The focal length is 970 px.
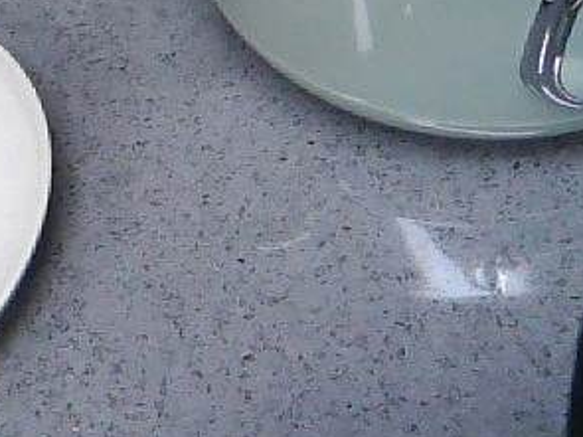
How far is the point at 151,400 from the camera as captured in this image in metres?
0.349

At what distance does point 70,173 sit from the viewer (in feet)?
1.296

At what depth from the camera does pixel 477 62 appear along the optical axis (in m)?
0.312

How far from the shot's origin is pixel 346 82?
1.133ft

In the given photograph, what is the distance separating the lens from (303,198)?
1.250 ft

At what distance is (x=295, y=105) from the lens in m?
0.402

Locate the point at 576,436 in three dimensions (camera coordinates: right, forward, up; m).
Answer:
(0.035, 0.124, -0.026)

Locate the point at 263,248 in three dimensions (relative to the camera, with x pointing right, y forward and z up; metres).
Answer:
(-0.011, 0.373, -0.011)

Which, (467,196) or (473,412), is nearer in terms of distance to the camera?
(473,412)

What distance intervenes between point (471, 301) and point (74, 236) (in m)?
0.152

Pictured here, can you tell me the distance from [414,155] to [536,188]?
0.157ft

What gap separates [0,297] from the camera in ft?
1.118

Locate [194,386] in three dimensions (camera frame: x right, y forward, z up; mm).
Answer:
(-34, 350, -59)

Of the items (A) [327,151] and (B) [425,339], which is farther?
(A) [327,151]

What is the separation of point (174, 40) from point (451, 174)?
13.6 cm

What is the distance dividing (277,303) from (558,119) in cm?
11.9

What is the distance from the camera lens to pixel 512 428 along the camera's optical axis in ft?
1.096

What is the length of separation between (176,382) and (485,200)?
0.132 meters

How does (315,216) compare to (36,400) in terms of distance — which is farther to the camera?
(315,216)

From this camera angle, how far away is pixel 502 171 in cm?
37.8

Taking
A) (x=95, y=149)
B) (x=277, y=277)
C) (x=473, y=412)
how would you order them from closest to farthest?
(x=473, y=412) < (x=277, y=277) < (x=95, y=149)

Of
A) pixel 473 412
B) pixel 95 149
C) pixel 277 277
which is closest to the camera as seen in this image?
pixel 473 412

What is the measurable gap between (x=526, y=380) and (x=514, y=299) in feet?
0.096
